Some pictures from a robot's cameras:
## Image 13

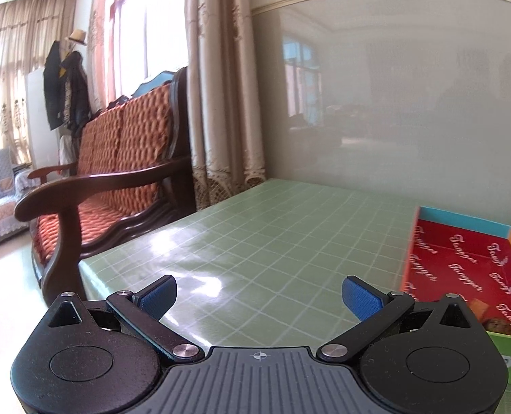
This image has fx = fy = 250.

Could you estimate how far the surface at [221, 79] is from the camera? 62.5 cm
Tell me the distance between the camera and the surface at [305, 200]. 52.4 cm
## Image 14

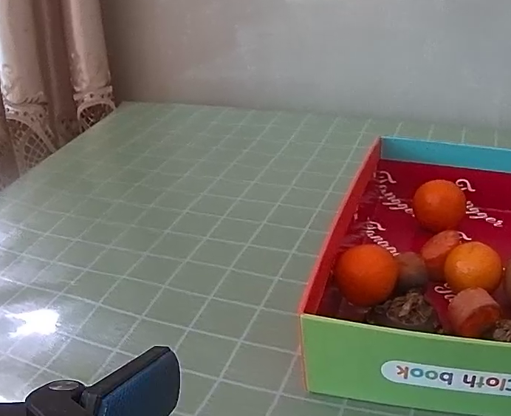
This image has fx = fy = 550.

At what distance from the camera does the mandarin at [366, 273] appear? 31.8 cm
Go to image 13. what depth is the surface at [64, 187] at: 48.8 cm
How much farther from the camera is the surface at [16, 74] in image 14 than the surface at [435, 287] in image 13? 47.3 cm
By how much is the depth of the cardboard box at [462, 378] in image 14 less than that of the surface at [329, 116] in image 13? 35.0 cm
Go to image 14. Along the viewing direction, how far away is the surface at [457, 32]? 59.8 cm
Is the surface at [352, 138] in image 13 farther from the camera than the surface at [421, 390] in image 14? yes
